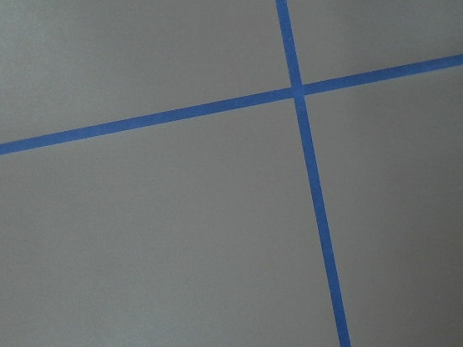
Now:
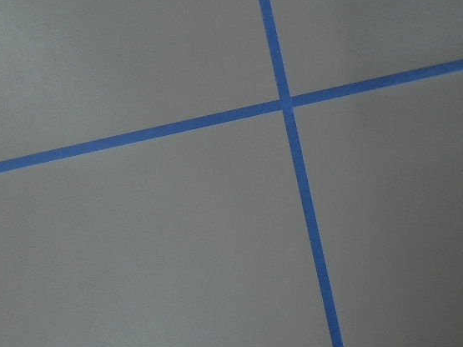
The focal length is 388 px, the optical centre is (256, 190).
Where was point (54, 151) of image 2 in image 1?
[61, 134]
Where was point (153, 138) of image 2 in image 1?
[162, 123]
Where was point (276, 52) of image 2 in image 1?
[289, 39]
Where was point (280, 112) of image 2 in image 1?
[292, 99]
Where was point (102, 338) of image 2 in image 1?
[104, 325]
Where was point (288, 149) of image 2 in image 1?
[298, 138]
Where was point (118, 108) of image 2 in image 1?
[127, 92]
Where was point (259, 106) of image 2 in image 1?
[271, 93]
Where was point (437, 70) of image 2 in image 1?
[451, 61]
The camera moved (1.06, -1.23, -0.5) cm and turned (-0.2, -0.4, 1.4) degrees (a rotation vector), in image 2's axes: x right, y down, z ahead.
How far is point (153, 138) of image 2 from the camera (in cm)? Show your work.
Same point in image 1: (162, 123)
Lens distortion: small
Corrected for the turn = (162, 123) rotated by (0.2, 0.4, -1.4) degrees = (163, 124)
Parallax in y = 124 - 138 = -14 px
Pixels from centre = 124 - 190 = -66 px
Depth = (focal length * move down - pixels from centre * move ahead) / parallax = (388 * (-1.23) - (-66) * (-0.5)) / (-14) = (-477.24 - 33) / (-14) = -510.24 / (-14) = 36.4 cm
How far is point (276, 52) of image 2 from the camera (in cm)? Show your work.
Same point in image 1: (289, 39)
Lens distortion: small
Corrected for the turn = (289, 39) rotated by (0.2, 0.4, -1.4) degrees = (288, 37)
Parallax in y = 37 - 52 = -15 px
Pixels from centre = 37 - 190 = -153 px
Depth = (focal length * move down - pixels from centre * move ahead) / parallax = (388 * (-1.23) - (-153) * (-0.5)) / (-15) = (-477.24 - 76.5) / (-15) = -553.74 / (-15) = 36.9 cm
